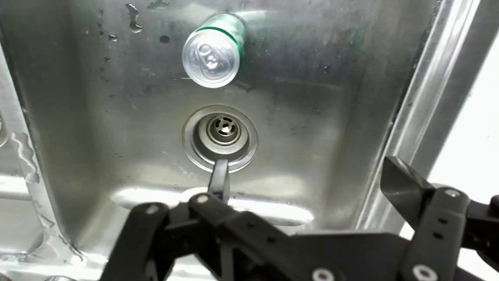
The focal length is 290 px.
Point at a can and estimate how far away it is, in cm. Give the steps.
Location: (212, 58)
Edges: (185, 42), (240, 56)
Size in the image = √((240 − 185)² + (56 − 42)²) = 57 px
True size ≈ 5.2 cm
Depth = focal length × true size / size in the image = 290 × 5.2 / 57 = 26.5 cm
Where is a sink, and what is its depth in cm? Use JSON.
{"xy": [304, 101], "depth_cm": 39.4}
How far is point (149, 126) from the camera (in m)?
0.426
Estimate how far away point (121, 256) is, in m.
0.086
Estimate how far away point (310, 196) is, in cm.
46.1
